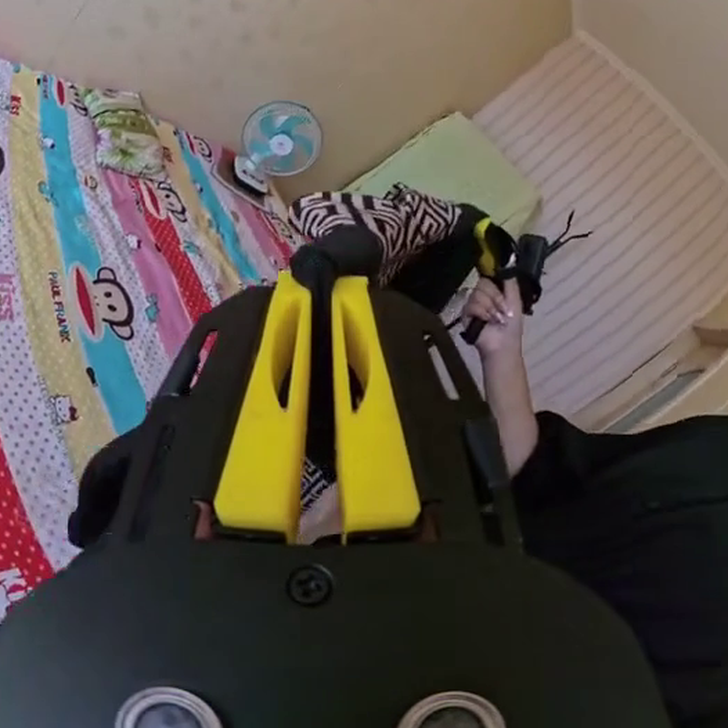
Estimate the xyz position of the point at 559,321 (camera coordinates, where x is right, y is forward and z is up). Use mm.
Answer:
(1207, 2249, 217)

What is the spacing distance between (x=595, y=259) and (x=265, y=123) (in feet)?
6.588

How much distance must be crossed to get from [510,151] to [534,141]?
181 mm

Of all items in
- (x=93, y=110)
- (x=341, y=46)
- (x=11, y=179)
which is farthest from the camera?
(x=341, y=46)

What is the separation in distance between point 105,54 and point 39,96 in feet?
0.979

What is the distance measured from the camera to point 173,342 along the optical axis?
81.7 cm

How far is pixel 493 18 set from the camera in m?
1.506

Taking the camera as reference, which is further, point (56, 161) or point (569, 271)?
point (569, 271)

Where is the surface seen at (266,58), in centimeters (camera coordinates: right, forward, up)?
(-37.9, 120.9, 120.5)

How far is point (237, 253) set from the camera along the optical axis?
1192 millimetres

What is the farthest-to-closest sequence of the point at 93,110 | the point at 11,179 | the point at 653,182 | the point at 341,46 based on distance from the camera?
the point at 653,182 → the point at 341,46 → the point at 93,110 → the point at 11,179

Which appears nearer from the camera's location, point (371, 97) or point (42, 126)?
point (42, 126)

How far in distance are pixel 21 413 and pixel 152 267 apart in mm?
516

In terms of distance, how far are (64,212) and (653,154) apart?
293.6 centimetres

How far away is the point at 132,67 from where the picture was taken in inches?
36.88

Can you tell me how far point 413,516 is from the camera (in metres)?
0.070

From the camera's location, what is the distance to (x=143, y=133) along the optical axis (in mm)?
977

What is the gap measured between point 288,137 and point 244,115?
304mm

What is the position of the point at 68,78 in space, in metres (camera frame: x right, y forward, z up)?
(-1.000, 0.822, 0.911)

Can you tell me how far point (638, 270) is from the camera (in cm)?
201.0

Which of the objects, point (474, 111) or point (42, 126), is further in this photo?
point (474, 111)

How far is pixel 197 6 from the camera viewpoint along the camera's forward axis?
85.6cm

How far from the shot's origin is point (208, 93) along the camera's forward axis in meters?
1.226
